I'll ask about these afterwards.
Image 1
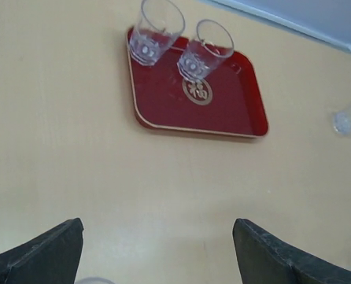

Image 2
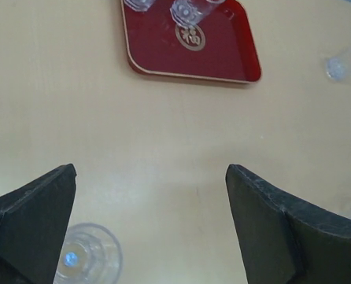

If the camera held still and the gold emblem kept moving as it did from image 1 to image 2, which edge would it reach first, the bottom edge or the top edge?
the top edge

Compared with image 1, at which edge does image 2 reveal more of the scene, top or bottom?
bottom

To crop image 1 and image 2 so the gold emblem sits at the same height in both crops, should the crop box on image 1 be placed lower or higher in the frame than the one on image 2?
lower

